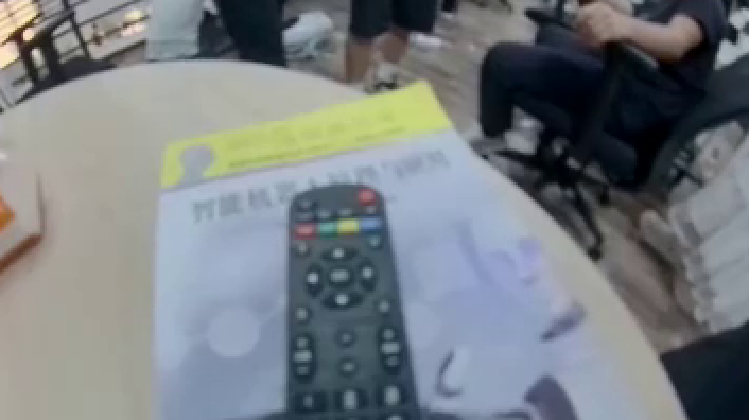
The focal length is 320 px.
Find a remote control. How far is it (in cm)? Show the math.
Location: (351, 353)
Opposite edges: (288, 384), (413, 379)
Apparent size = sqrt((413 - 288)**2 + (384 - 379)**2) = 125 px
Actual size ~ 4.1 cm
Depth = focal length * actual size / apparent size = 320 * 4.1 / 125 = 10.5 cm
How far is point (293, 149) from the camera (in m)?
0.186
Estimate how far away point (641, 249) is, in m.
1.079
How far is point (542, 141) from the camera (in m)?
1.096
